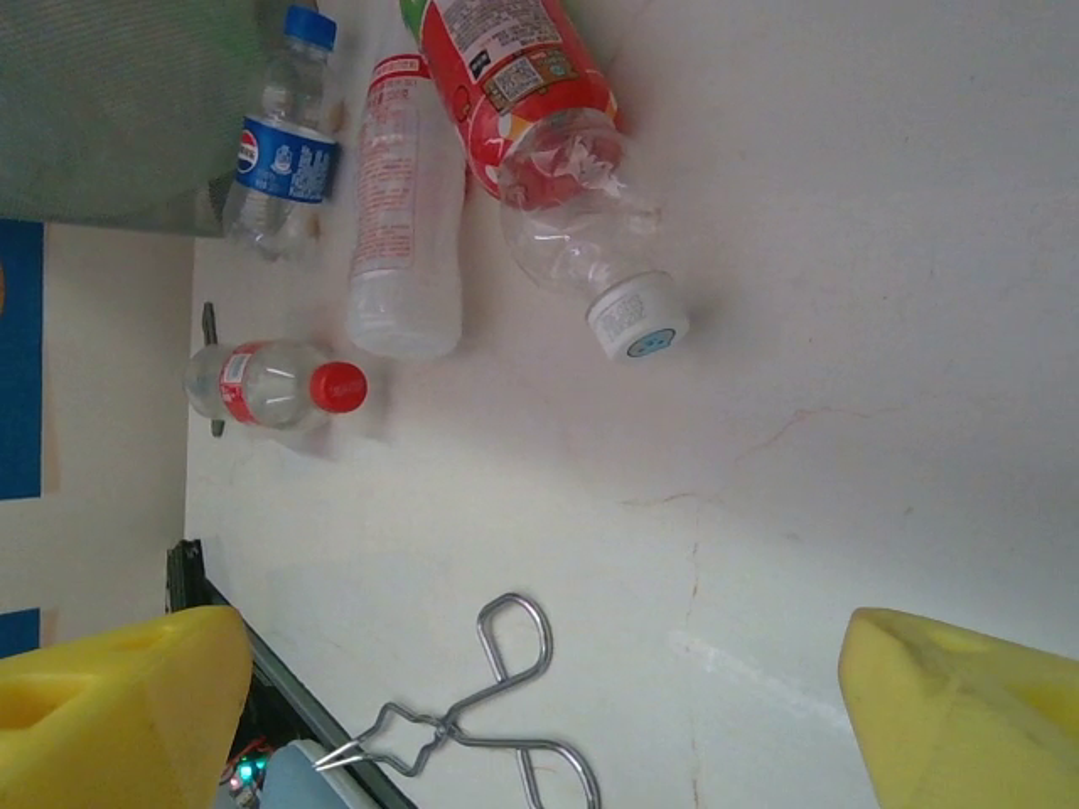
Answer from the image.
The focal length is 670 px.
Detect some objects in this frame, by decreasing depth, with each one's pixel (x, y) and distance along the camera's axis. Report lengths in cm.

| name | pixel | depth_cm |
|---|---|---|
| white plastic bottle | [284, 159] | 41.8 |
| white plastic bottle | [277, 385] | 41.2 |
| plastic bottle blue cap | [309, 26] | 40.6 |
| green mesh basket | [113, 112] | 40.0 |
| small bottle red cap | [338, 388] | 37.6 |
| white plastic bottle | [405, 300] | 29.7 |
| white plastic bottle | [575, 216] | 22.4 |

